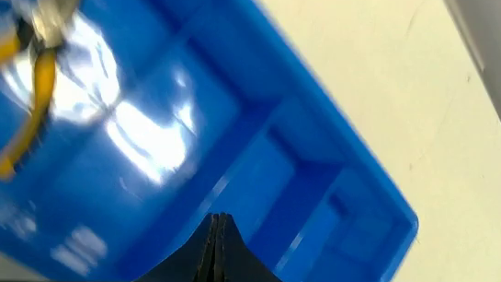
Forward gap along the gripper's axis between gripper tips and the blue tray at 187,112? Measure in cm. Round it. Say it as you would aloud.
Fourteen centimetres
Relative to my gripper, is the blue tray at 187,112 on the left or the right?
Left
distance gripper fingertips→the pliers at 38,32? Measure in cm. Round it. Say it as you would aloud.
Eighteen centimetres
